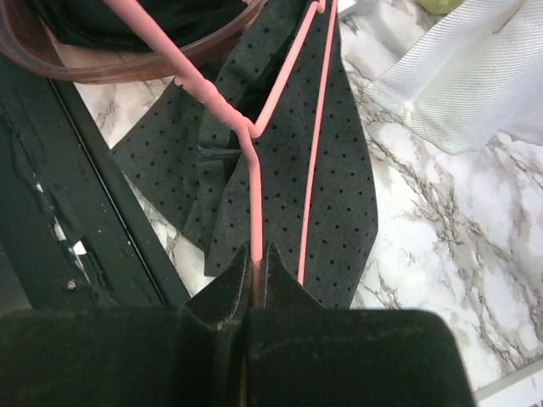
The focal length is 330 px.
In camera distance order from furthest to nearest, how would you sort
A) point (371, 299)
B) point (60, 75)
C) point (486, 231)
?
1. point (486, 231)
2. point (371, 299)
3. point (60, 75)

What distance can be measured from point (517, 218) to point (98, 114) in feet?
1.871

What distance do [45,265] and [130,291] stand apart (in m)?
0.099

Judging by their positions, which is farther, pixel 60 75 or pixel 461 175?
pixel 461 175

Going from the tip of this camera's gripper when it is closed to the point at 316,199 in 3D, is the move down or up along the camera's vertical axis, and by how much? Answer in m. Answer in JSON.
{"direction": "up", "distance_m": 0.026}

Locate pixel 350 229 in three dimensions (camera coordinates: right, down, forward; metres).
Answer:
(0.082, 0.026, 0.354)

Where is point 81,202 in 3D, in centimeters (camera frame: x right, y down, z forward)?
(-22.8, -0.4, 39.3)

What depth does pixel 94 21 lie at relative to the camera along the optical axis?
38.8 cm

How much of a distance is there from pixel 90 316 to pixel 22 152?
1.525 feet

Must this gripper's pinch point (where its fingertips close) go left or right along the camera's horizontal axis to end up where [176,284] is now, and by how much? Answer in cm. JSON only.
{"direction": "left", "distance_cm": 10.6}

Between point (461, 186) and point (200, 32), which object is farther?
point (461, 186)

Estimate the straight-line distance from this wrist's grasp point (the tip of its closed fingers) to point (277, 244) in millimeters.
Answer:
191

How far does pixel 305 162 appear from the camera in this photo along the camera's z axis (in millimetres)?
353

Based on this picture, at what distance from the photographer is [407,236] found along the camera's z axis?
427mm

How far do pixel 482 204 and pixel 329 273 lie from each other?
25.6 centimetres

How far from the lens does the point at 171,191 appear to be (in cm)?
37.6

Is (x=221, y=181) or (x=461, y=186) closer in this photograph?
(x=221, y=181)

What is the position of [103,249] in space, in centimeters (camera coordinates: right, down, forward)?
(-19.8, 5.2, 38.4)

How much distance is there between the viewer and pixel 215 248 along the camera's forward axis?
334 millimetres

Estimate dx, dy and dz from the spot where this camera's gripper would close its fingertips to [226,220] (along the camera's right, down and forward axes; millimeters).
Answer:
(-41, -5, 177)

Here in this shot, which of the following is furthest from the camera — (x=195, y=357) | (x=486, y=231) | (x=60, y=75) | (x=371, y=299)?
(x=486, y=231)

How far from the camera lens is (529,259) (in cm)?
43.8

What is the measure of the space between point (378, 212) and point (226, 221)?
20.8 centimetres

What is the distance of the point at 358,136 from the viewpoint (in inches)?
14.34

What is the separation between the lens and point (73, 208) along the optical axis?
0.390 m

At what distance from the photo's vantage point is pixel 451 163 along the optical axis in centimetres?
45.5

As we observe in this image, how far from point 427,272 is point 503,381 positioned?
0.500 feet
